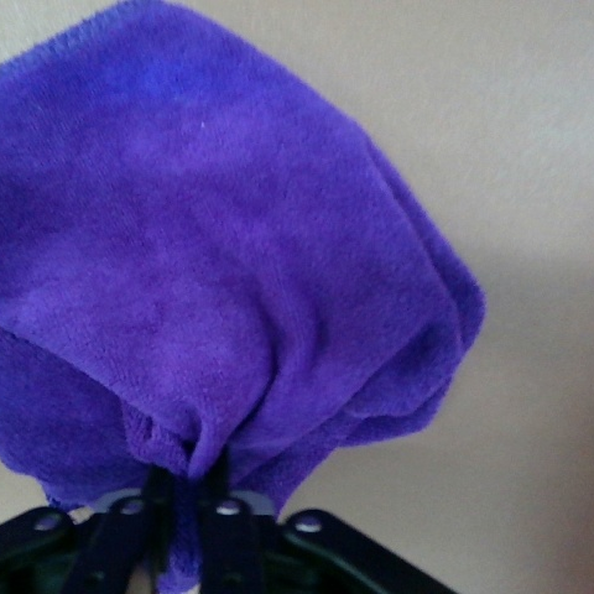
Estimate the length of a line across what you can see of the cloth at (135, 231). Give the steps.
Actual size ≈ 15.8 cm
Opposite edges: (11, 60), (310, 472)
Apparent size = sqrt((310 - 11)^2 + (472 - 60)^2) = 509 px
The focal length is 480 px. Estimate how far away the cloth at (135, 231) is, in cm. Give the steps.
Distance = focal length * actual size / apparent size = 480 * 15.8 / 509 = 14.9 cm
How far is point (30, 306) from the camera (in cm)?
14.6
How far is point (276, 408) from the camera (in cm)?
14.1
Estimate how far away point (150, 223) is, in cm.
14.6
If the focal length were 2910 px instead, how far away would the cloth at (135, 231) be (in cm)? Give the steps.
Distance = focal length * actual size / apparent size = 2910 * 15.8 / 509 = 90.3 cm
